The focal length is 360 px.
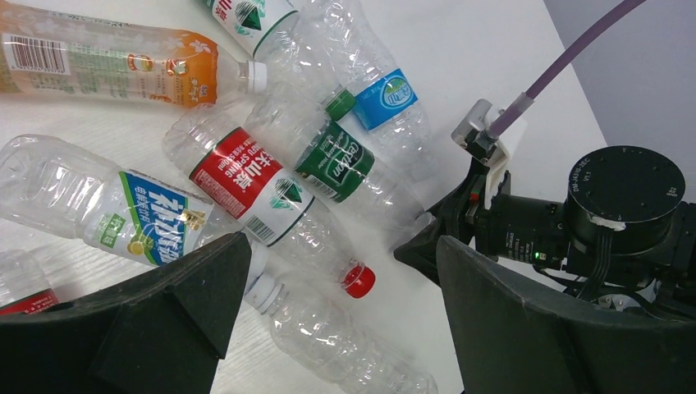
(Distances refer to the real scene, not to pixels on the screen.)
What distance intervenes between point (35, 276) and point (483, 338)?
1.027 ft

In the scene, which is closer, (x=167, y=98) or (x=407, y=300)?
(x=167, y=98)

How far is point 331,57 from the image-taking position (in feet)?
1.164

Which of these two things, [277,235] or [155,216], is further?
[277,235]

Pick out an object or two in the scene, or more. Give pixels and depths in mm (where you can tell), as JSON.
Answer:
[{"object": "red-labelled bottle", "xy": [247, 176], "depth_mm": 292}, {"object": "clear green-labelled bottle", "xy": [336, 164]}, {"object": "orange bottle", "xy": [107, 61], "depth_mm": 265}]

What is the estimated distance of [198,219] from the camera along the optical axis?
10.78 inches

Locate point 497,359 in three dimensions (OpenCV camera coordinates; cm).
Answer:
(3.4, 3.8, 8.4)

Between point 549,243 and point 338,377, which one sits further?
point 338,377

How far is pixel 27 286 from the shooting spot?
0.810 ft

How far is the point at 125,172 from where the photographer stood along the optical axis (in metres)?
0.263

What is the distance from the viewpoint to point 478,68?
19.15 inches

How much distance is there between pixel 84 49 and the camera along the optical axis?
257mm

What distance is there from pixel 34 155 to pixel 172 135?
0.286 feet

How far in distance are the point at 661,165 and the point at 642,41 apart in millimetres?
451

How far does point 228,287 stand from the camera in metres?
0.126

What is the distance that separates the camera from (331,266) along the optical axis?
0.329 meters

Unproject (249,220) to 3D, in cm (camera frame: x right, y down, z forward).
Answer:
(-8.7, 1.6, 30.2)

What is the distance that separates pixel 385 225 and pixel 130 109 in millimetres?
268
